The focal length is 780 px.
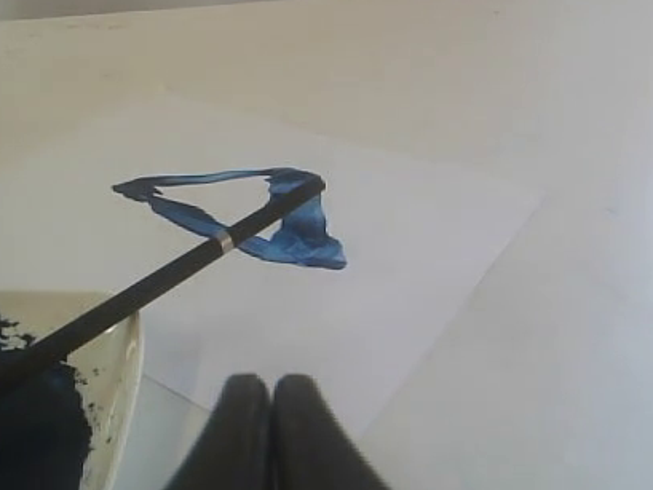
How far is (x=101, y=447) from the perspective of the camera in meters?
0.306

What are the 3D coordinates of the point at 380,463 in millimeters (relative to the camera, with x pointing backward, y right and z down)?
(-309, 20, 84)

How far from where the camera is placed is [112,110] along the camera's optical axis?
0.556 m

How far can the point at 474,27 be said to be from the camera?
2.066 feet

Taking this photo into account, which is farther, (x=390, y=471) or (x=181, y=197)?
(x=181, y=197)

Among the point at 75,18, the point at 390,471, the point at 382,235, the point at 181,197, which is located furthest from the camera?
the point at 75,18

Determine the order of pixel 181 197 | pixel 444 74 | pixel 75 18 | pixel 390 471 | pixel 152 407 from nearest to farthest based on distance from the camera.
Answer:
pixel 390 471, pixel 152 407, pixel 181 197, pixel 444 74, pixel 75 18

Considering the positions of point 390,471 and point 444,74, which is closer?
point 390,471

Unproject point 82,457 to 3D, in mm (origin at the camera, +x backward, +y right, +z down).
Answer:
(-306, -96, 84)

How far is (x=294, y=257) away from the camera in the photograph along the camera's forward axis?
41.2cm

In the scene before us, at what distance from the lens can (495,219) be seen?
1.413 feet

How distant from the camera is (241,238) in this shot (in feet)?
1.376

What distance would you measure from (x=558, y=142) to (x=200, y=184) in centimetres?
21.7

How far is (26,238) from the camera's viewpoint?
43.7cm

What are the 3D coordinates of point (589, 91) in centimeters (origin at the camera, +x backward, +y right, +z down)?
(-53.7, 17.2, -10.1)

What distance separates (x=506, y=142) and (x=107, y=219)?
245 millimetres

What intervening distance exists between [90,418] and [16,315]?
0.249 feet

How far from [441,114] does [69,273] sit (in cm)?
26.1

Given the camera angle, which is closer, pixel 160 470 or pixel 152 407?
pixel 160 470

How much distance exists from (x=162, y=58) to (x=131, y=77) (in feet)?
0.125

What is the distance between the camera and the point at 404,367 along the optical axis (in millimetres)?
348

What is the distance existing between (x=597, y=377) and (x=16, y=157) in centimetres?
37.8

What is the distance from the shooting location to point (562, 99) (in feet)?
1.736
